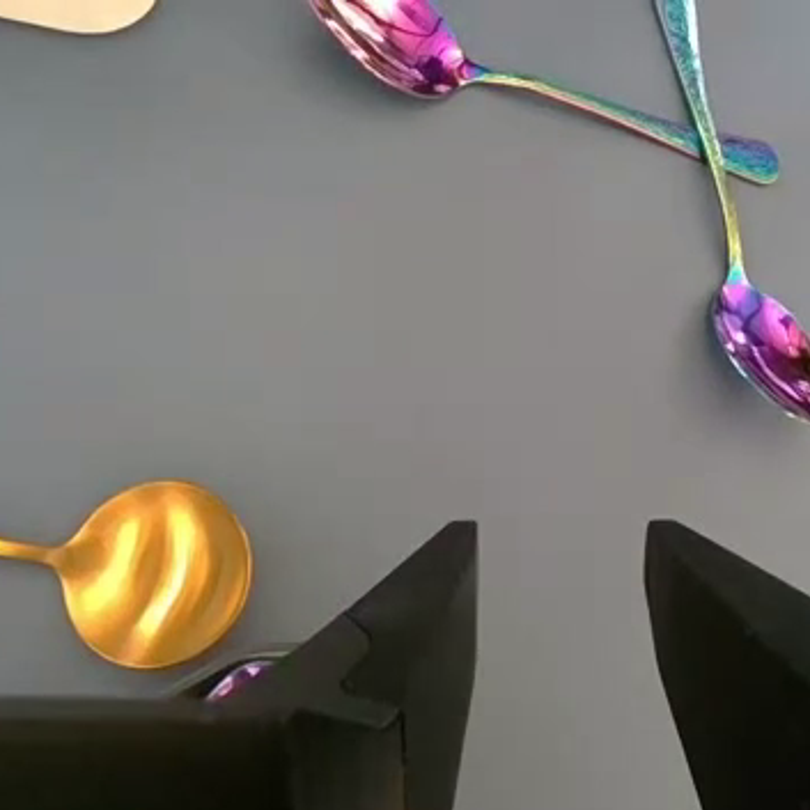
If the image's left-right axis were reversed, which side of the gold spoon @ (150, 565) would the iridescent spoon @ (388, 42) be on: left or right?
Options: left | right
left

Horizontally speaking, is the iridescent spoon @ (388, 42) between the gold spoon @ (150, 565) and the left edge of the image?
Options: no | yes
no

